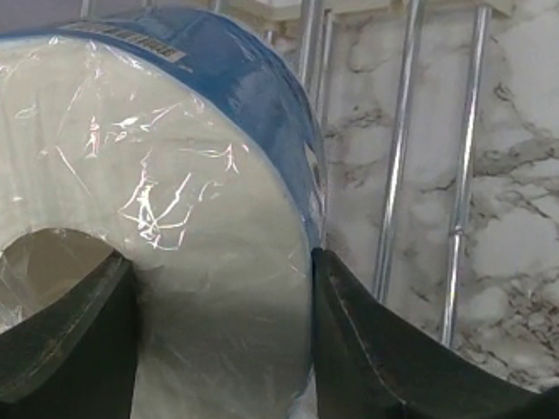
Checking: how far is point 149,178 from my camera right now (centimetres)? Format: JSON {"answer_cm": 12.7}
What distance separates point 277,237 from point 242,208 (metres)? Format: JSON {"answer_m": 0.009}
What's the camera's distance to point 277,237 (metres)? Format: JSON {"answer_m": 0.129}
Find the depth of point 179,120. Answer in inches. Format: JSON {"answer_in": 4.9}
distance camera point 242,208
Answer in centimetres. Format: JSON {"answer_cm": 12.8}
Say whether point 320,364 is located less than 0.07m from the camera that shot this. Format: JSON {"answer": false}
